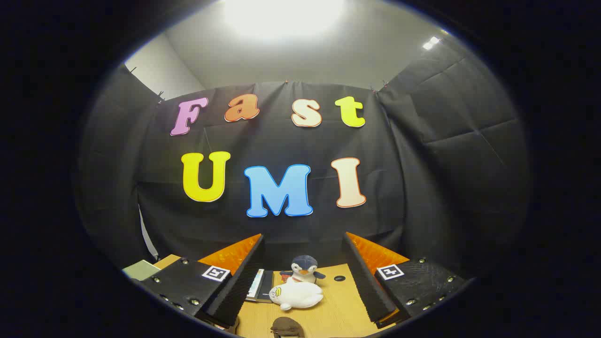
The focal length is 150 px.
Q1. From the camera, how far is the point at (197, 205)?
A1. 68.1 centimeters

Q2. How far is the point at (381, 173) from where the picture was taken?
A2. 74.7 centimeters

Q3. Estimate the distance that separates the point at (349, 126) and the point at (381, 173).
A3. 35.1 centimeters

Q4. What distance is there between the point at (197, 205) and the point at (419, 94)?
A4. 128.5 centimeters

